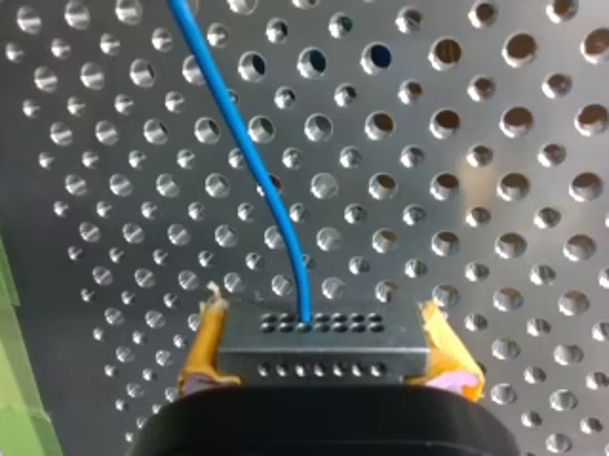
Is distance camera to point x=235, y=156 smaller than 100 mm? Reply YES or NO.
NO
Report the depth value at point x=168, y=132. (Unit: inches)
Maybe 8.0 in.
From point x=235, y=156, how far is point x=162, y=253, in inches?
I get 2.2 in.
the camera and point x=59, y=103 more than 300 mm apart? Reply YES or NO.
NO
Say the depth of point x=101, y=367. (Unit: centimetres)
That's 26.5 cm.
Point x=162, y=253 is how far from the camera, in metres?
I'd say 0.230 m.
